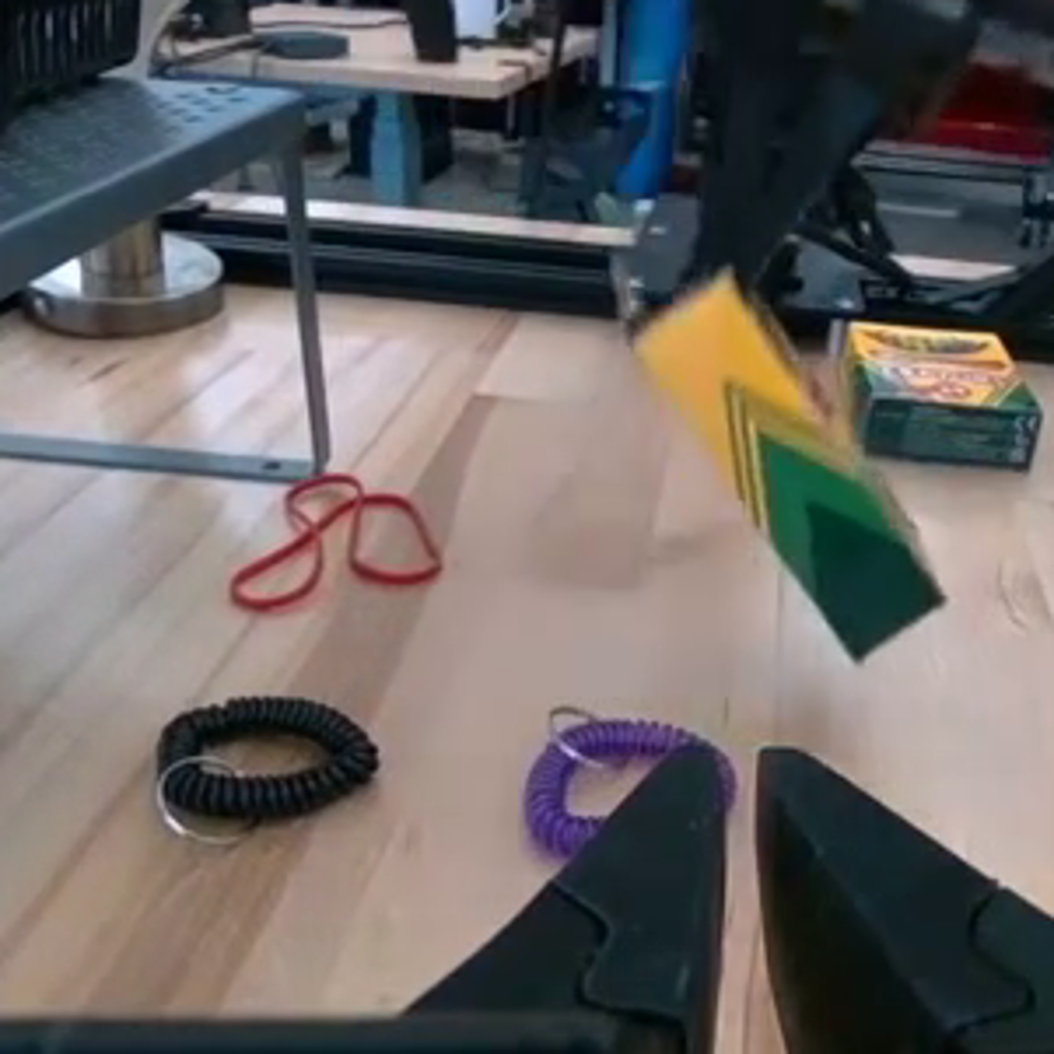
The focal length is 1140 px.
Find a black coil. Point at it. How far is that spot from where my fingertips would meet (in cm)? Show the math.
Where the fingertips would meet: at (744, 807), depth ~ 11.0 cm
Black coil: at (253, 796), depth ~ 27.4 cm
Ahead = object depth - fingertip depth = 27.4 - 11.0 = 16.4 cm
Right of the fingertips ~ -10.4 cm
Down from the fingertips ~ 2.6 cm
Distance = sqrt(ahead**2 + right**2 + down**2) = sqrt(16.4**2 + (-10.4)**2 + 2.6**2) = 19.6 cm
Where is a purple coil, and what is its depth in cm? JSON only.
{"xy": [604, 740], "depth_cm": 30.4}
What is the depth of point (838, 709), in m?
0.332
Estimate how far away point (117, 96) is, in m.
0.341
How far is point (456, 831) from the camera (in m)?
0.280
